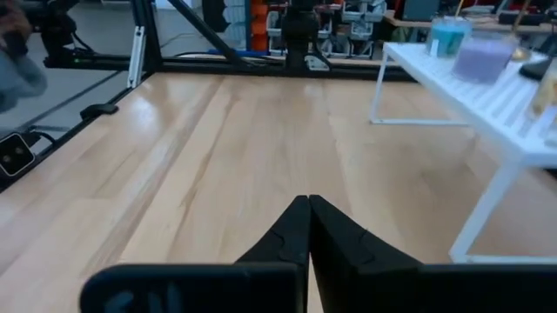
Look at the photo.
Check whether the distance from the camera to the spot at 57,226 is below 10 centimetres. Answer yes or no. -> no
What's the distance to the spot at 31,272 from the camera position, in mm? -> 252 millimetres
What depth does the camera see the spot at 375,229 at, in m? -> 0.31 metres
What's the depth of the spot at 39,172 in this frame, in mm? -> 369 millimetres
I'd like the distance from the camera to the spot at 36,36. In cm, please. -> 68 centimetres
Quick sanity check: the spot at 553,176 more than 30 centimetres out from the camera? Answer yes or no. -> yes
